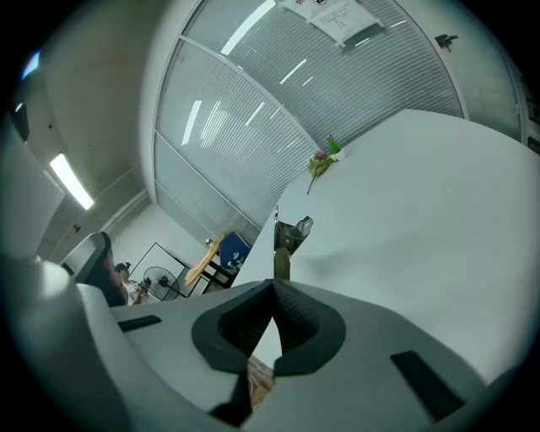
The scene depth at the flower sprig at pixel (322, 160) is 64.7 cm.
The spot at pixel (234, 245) appears at a camera distance of 107.6 cm.
Measured from the camera, the spot at pixel (173, 195) is 186.1 cm away.
In this image, the depth of the spot at pixel (168, 234) is roughly 250.9 cm.
The depth of the spot at pixel (180, 248) is 259.5 cm.
The distance of the flower sprig at pixel (322, 160) from the spot at pixel (333, 230) is about 49.7 cm.
